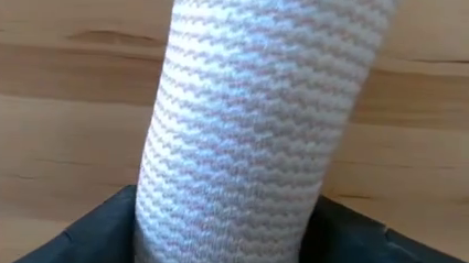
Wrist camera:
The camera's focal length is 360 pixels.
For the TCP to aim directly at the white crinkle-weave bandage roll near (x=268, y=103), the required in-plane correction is 6 millimetres to the right and 36 millimetres up.
